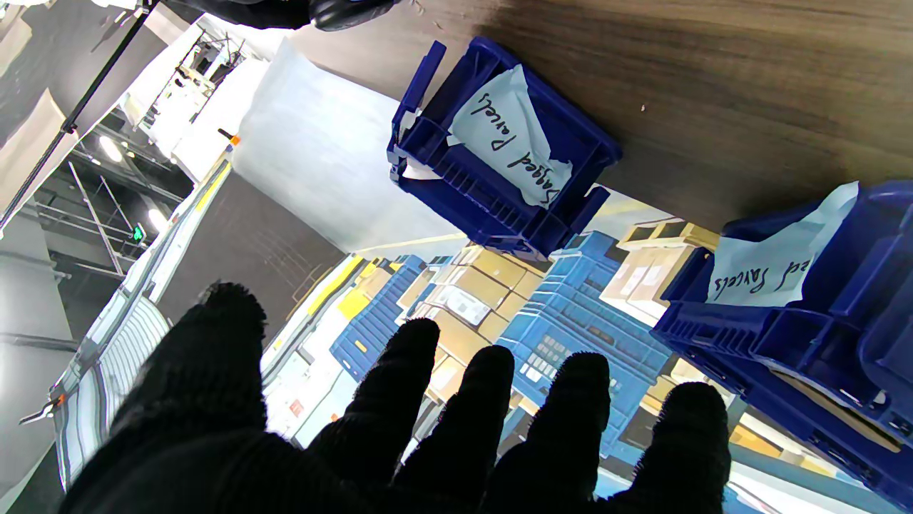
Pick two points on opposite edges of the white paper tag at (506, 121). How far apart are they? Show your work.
Actual span ~ 11.8 cm
Edge pixels: (473, 95), (570, 170)
Apparent span = sqrt((570 - 473)**2 + (170 - 95)**2) = 123 px
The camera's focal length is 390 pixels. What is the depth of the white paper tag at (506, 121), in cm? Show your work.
Depth = focal length * actual span / apparent span = 390 * 11.8 / 123 = 37.4 cm
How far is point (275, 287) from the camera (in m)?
0.796
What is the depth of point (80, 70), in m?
1.227
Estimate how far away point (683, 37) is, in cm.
25.3
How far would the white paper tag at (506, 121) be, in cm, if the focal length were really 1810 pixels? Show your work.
Depth = focal length * actual span / apparent span = 1810 * 11.8 / 123 = 173.6 cm
